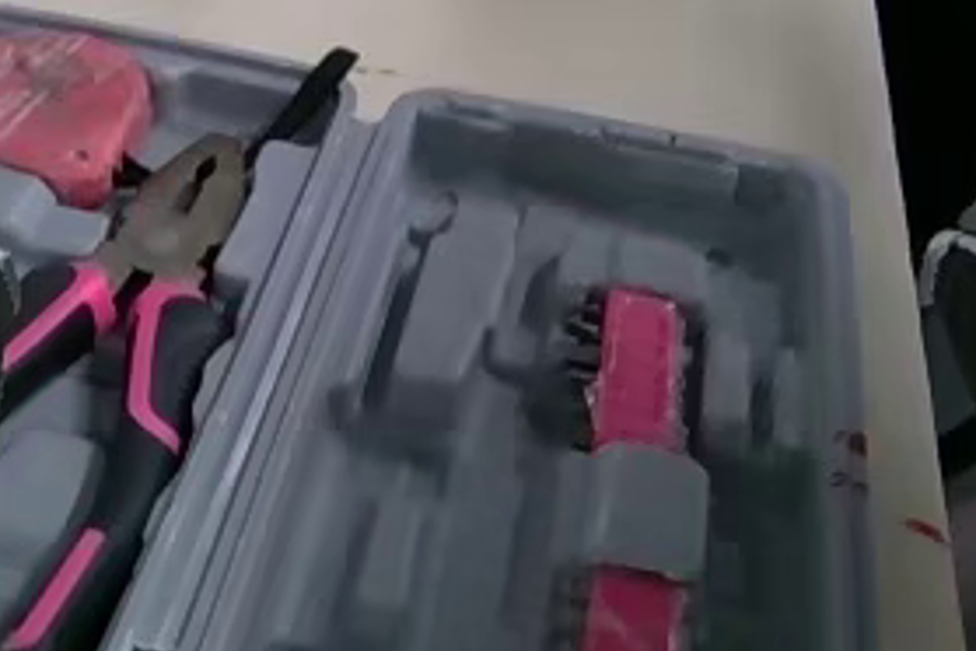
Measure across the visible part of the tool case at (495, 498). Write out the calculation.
Real span ≈ 16.7 cm
Edge pixels: (22, 406), (870, 571)
Span in the image = √((870 − 22)² + (571 − 406)²) = 864 px
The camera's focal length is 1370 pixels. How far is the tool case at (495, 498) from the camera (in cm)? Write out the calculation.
Depth = focal length × real span ÷ span in the image = 1370 × 16.7 ÷ 864 = 26.5 cm
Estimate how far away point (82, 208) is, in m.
0.327
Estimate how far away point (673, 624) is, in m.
0.239
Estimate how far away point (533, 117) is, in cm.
35.1
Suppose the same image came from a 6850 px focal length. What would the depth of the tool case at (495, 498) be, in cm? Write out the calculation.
Depth = focal length × real span ÷ span in the image = 6850 × 16.7 ÷ 864 = 132.4 cm
